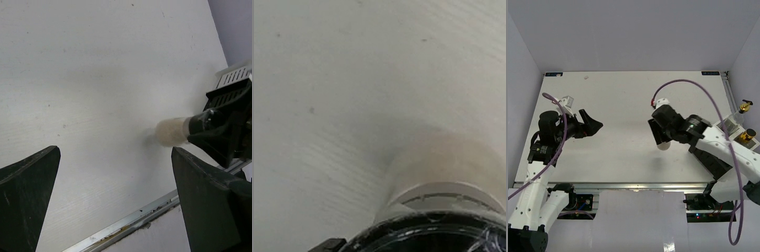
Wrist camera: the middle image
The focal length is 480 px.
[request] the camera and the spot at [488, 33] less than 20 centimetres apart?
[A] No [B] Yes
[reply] [A] No
